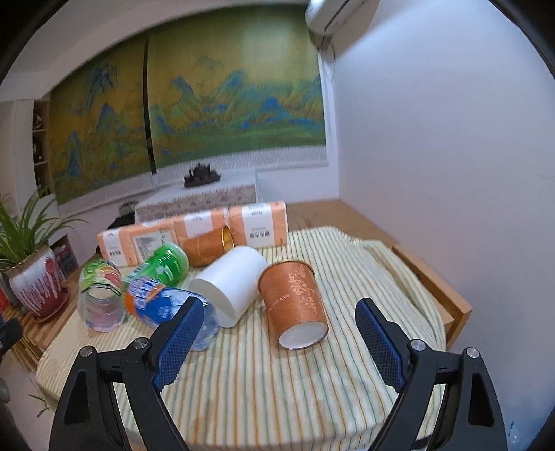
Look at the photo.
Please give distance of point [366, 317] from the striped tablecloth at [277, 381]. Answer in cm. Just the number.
13.6
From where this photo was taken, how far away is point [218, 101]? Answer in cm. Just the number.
139.4
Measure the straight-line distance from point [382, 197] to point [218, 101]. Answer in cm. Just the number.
140.9
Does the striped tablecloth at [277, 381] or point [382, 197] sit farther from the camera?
point [382, 197]
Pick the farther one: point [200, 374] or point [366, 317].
point [200, 374]
